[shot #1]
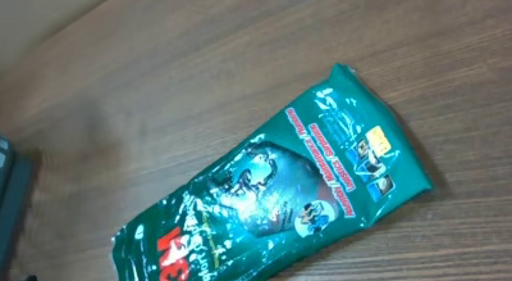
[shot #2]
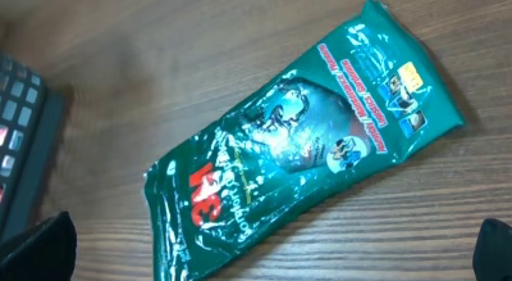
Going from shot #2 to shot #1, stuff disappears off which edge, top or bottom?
bottom

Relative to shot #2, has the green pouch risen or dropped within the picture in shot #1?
dropped

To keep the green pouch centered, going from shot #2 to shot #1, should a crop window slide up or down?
down

